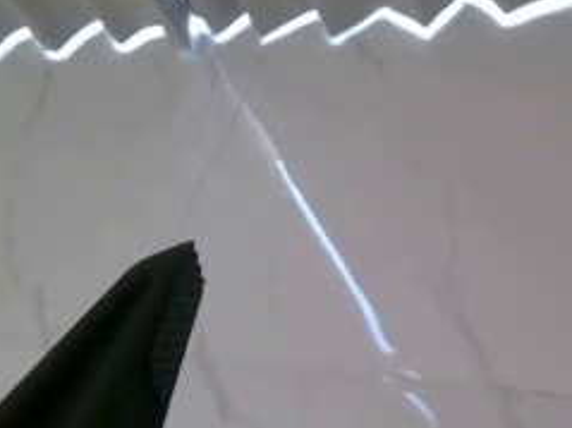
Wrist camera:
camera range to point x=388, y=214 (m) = 1.29
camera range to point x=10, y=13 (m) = 1.91
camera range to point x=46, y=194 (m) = 1.62
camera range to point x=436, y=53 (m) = 1.46
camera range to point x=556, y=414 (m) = 0.98
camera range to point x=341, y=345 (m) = 1.18
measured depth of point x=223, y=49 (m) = 1.70
